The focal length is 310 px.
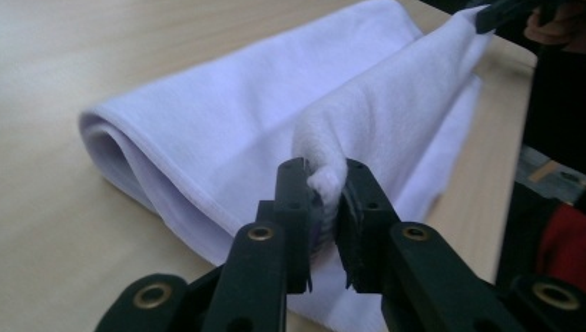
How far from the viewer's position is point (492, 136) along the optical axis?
0.995 ft

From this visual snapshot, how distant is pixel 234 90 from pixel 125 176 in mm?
87

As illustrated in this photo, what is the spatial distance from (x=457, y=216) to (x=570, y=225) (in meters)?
0.118

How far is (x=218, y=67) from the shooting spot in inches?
8.33

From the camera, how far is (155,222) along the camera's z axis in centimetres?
16.1

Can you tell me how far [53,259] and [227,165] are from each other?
0.089 meters

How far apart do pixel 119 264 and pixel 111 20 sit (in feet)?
0.767

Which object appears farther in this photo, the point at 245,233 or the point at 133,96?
the point at 133,96

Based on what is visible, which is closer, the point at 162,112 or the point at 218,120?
the point at 162,112

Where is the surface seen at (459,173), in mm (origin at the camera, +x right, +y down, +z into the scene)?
(134, 6, 251)

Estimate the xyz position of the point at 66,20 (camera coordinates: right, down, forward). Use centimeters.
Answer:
(-19.0, -12.2, 25.8)

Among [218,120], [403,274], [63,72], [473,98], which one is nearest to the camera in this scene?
[403,274]

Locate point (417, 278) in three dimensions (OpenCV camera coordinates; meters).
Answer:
(0.023, 0.021, 0.057)

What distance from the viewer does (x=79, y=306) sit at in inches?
5.04

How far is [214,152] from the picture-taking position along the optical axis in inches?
6.71

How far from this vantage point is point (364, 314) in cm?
14.3

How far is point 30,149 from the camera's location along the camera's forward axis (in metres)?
0.170

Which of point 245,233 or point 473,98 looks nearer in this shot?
point 245,233

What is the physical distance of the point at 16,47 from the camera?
22.1 centimetres

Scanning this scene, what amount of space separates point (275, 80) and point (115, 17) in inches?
6.66

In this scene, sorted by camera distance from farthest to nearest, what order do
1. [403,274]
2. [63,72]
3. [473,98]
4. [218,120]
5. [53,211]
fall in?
[473,98] → [63,72] → [218,120] → [53,211] → [403,274]

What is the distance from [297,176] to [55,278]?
120 millimetres

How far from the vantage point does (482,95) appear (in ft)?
1.175
